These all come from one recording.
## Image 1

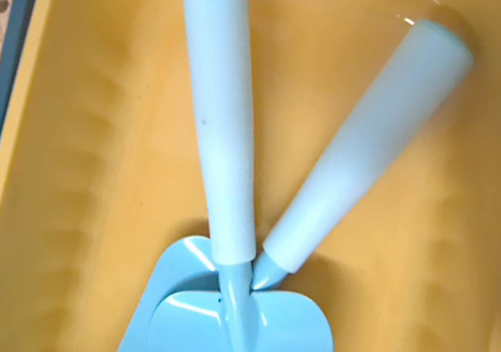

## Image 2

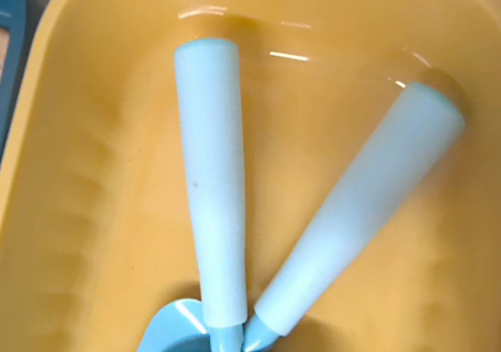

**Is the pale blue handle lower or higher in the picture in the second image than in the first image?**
Lower

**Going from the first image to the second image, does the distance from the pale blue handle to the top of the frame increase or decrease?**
Increase

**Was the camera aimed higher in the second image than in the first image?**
Yes

